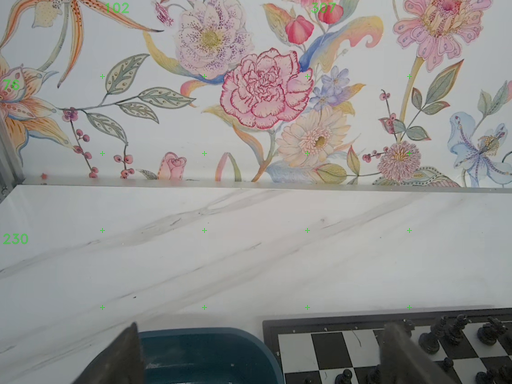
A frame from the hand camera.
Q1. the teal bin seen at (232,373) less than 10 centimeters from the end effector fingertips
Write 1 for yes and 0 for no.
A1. 0

